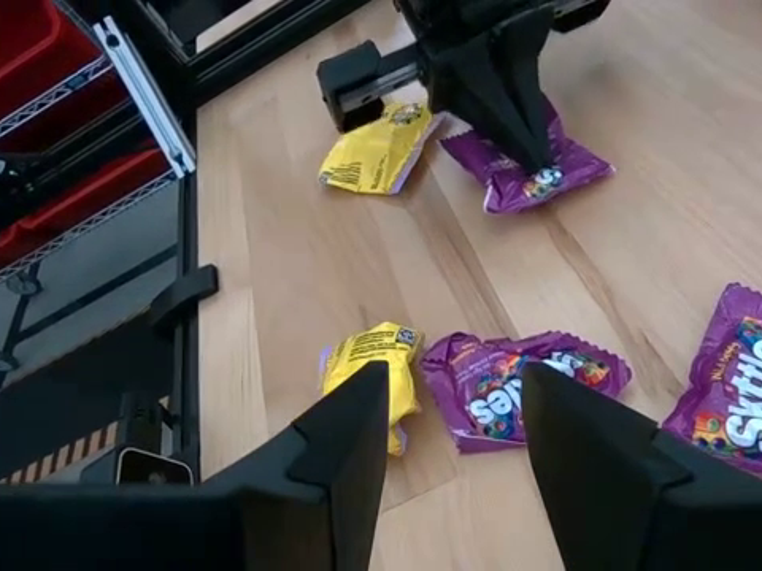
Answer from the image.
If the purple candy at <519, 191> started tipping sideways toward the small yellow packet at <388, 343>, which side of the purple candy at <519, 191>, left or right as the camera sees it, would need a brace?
Left.
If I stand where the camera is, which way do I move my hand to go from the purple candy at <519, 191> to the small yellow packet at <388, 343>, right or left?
Left.
